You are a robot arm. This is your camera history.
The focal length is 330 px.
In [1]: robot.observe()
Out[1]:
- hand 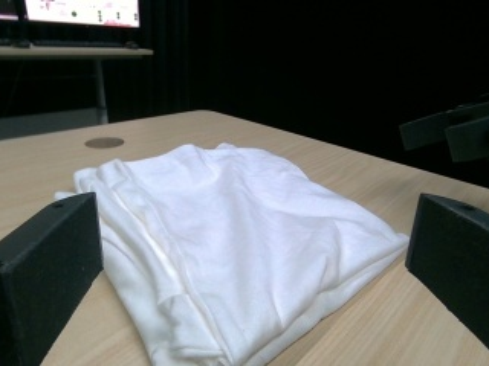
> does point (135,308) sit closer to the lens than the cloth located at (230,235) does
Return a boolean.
True
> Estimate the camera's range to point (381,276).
Roughly 0.219 m
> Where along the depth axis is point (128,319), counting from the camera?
Roughly 0.169 m
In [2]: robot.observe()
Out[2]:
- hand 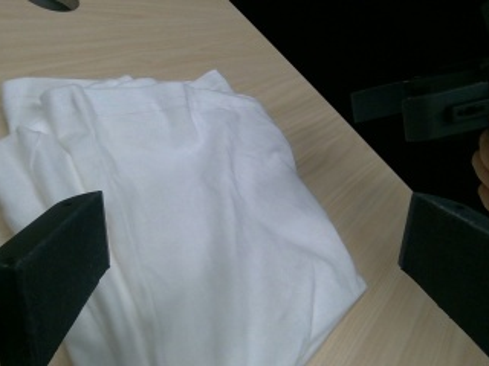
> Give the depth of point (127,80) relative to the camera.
Roughly 0.242 m
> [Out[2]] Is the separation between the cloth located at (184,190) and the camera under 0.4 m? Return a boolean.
True
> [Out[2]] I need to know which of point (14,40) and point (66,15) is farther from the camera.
Point (66,15)
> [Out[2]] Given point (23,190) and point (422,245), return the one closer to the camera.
Point (422,245)
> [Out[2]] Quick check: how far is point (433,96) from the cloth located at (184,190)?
Roughly 0.152 m
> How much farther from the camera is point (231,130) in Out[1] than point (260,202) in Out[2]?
0.278 m
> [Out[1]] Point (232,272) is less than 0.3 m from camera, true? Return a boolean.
True
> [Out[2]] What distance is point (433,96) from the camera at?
Roughly 0.181 m
